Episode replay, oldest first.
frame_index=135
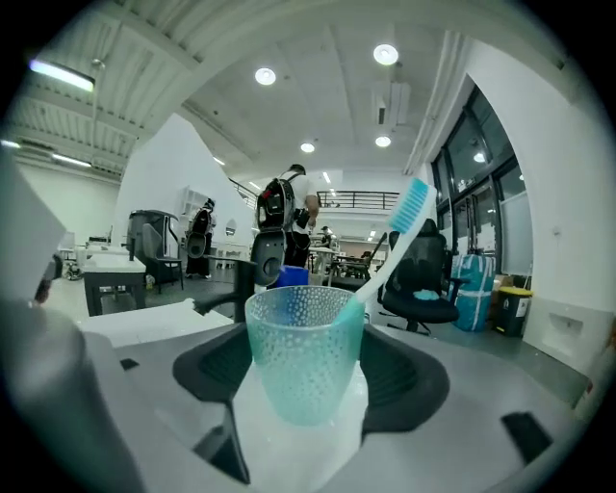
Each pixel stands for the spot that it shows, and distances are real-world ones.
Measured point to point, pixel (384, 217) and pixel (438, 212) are 1.9 m apart.
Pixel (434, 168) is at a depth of 3.7 m.
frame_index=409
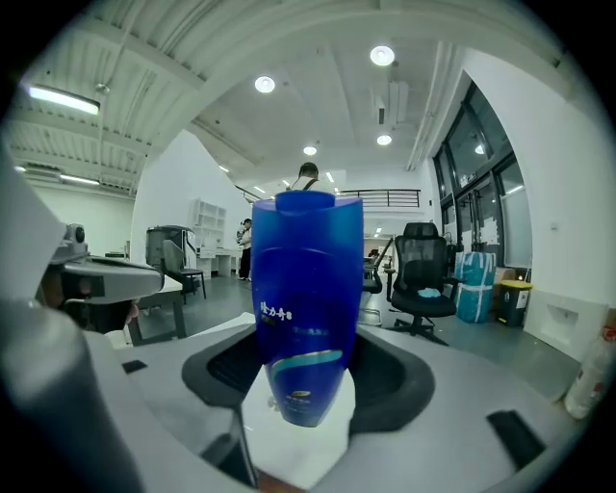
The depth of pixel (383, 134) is 4.1 m.
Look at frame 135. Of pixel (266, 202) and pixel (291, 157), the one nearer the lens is pixel (266, 202).
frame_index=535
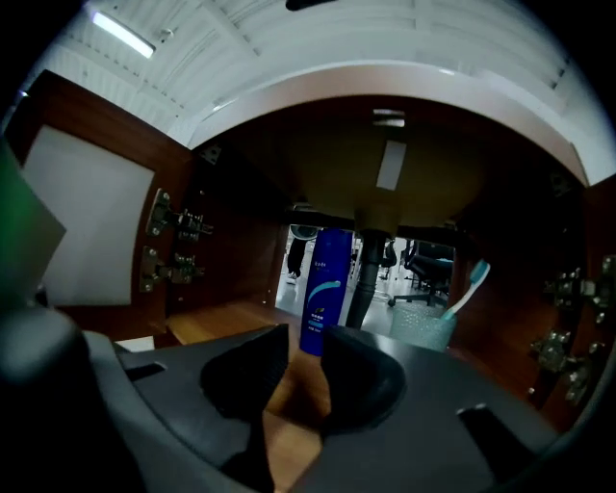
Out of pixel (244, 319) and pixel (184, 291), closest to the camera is pixel (184, 291).
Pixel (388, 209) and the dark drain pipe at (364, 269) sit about 0.1 m from each other.
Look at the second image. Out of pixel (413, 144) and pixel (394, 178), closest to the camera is pixel (413, 144).
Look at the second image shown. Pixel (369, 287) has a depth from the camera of 1.4 m.
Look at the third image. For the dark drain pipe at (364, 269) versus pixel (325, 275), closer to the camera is pixel (325, 275).
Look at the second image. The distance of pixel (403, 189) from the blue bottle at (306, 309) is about 6.7 m.
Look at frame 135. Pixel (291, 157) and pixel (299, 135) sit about 1.3 m from each other.
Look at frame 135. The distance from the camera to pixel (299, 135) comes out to 4.8 m.
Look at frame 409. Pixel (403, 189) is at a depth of 5.0 m.
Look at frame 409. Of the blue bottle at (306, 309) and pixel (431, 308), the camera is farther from pixel (431, 308).
